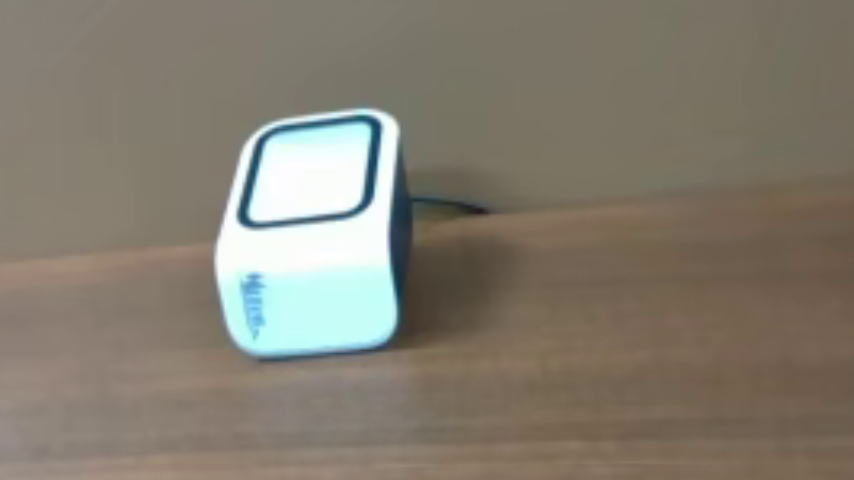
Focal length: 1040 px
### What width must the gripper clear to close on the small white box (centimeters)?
~9.4 centimeters.

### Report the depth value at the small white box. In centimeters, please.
~50.2 centimeters.

